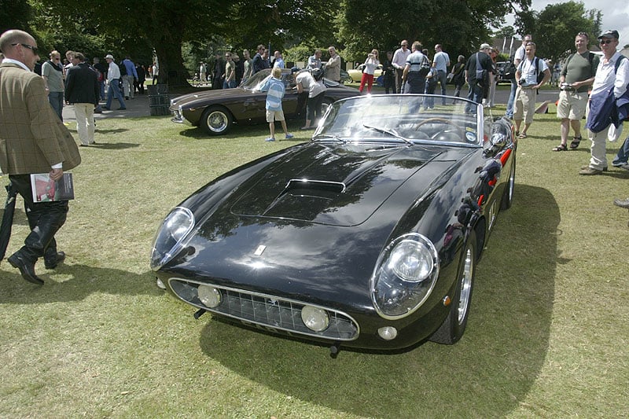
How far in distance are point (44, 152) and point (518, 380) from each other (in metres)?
3.69

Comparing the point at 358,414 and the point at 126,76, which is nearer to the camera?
the point at 358,414

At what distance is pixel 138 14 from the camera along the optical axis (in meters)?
22.0

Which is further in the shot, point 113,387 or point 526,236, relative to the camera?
point 526,236

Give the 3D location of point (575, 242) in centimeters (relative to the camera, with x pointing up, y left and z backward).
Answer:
(-31, -247, -432)

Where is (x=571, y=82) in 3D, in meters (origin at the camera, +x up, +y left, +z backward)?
(2.04, -4.11, -7.31)

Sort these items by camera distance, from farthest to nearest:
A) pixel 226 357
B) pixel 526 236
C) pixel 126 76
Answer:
pixel 126 76 > pixel 526 236 > pixel 226 357

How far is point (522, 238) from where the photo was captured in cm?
445

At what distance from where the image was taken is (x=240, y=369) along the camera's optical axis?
2.71m

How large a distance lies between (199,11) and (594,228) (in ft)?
77.0

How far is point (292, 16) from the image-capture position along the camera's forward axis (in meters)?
28.3

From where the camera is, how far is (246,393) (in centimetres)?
251

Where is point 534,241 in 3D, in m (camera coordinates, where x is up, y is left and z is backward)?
(-0.31, -2.10, -4.37)

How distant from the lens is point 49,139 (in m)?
3.57

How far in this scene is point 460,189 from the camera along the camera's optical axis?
2980 mm

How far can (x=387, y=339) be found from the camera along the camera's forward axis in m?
2.30

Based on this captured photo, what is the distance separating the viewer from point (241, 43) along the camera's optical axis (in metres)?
29.0

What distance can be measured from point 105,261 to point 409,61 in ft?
31.0

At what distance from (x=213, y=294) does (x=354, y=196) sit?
1.09 meters

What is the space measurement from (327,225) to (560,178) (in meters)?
5.12

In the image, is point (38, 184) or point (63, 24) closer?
point (38, 184)

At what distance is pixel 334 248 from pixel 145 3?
921 inches

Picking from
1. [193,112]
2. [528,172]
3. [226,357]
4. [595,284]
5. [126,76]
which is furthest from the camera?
[126,76]
